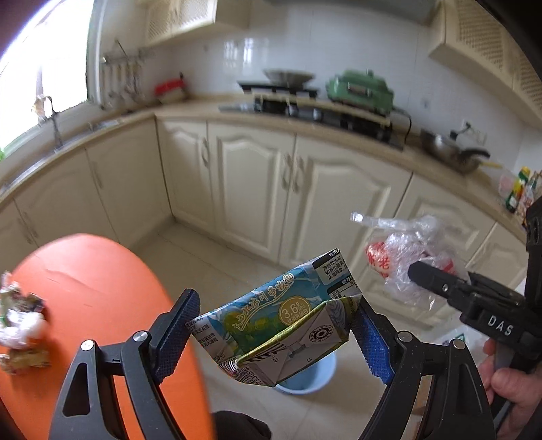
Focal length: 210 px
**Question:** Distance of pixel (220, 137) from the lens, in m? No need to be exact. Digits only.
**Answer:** 0.89

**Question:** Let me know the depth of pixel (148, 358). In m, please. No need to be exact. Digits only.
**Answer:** 0.06

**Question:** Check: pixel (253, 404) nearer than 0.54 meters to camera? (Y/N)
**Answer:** N

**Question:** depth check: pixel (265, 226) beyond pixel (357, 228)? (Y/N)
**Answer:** Y

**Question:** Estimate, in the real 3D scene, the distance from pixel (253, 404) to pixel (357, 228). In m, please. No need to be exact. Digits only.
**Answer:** 0.86

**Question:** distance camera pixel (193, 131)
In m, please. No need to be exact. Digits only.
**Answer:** 0.94

